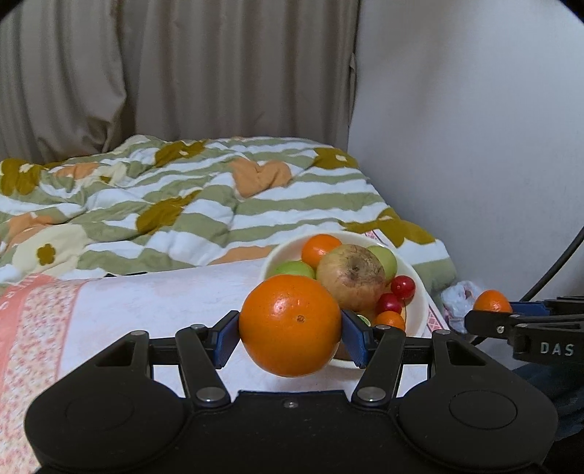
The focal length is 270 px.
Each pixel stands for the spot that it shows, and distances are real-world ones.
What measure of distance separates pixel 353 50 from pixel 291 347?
1419 millimetres

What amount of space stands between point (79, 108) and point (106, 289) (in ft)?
3.812

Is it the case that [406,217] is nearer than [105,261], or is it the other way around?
[105,261]

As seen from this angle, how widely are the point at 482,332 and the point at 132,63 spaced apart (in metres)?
1.437

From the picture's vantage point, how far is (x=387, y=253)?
0.321 metres

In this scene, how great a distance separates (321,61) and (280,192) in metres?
0.822

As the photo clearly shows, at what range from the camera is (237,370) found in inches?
9.90

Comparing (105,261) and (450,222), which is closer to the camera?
(105,261)

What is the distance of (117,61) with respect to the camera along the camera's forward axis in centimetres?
76.3

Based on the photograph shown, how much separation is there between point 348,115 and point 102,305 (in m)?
1.327

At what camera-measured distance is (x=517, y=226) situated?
519mm

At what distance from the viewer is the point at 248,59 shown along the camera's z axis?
3.388ft

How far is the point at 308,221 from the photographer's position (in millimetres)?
733

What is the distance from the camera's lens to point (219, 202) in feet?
2.379

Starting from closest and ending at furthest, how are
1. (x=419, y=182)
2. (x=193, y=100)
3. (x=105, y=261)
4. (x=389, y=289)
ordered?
1. (x=389, y=289)
2. (x=105, y=261)
3. (x=419, y=182)
4. (x=193, y=100)

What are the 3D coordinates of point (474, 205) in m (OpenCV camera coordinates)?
(0.530, -0.140, 0.658)

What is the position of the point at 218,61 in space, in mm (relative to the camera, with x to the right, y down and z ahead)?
(-344, -900, 1009)

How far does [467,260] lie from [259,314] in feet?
2.655

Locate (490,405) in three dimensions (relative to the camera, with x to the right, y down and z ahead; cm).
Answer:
(4.9, 3.7, 4.6)

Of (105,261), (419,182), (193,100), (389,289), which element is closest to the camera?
(389,289)

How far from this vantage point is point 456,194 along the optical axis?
722mm

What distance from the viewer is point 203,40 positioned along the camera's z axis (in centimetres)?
91.1

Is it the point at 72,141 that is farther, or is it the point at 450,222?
the point at 72,141
